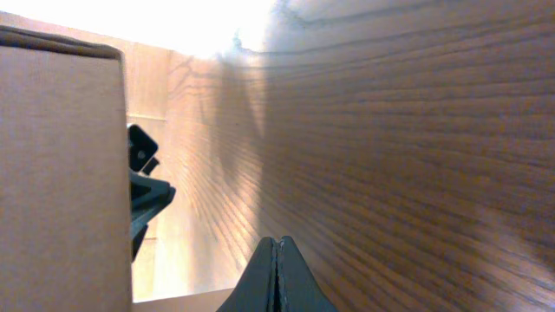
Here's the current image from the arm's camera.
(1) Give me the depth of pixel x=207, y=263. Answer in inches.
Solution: approx. 15.0 in
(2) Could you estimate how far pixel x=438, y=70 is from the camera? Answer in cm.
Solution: approx. 10.9 cm
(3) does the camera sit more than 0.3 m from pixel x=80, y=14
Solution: yes
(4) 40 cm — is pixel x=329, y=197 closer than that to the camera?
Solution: yes
